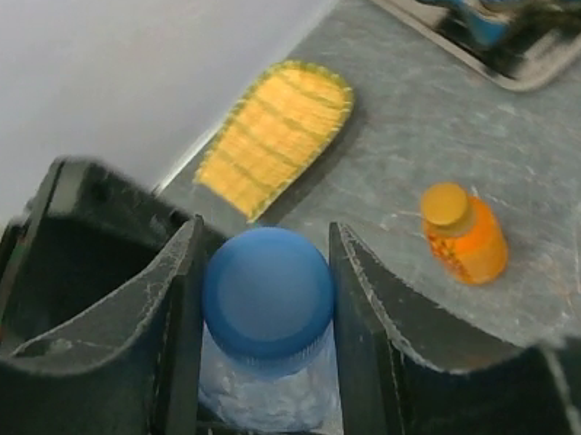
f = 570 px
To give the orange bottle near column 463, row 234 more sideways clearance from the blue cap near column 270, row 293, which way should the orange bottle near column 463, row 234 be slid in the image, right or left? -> right
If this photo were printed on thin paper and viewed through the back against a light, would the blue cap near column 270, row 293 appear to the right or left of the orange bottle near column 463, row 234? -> right
